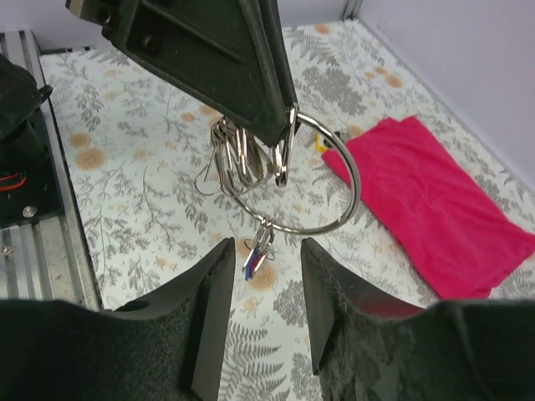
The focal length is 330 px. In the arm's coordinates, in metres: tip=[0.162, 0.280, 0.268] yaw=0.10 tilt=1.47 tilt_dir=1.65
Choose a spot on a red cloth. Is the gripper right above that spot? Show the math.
Red cloth: at (461, 244)
Where the gripper would land: (233, 351)
Error right in the image: about 0.323 m
Error up in the image: about 0.151 m
Image right, in the arm's axes = (cos(yaw), sin(yaw)) = (cos(0.10), sin(0.10)) = (0.995, 0.100)
Image up, in the arm's axes = (-sin(yaw), cos(yaw)) = (-0.100, 0.995)
Move = error right * image right + error up * image up = 0.323 * (0.995, 0.100) + 0.151 * (-0.100, 0.995) = (0.306, 0.183) m
Goal = tip + move = (0.162, 0.280) + (0.306, 0.183) = (0.468, 0.463) m
Distance to move = sqrt(0.306^2 + 0.183^2) = 0.357 m
Lined up (within 0.02 m)? 0.357 >= 0.02, so no
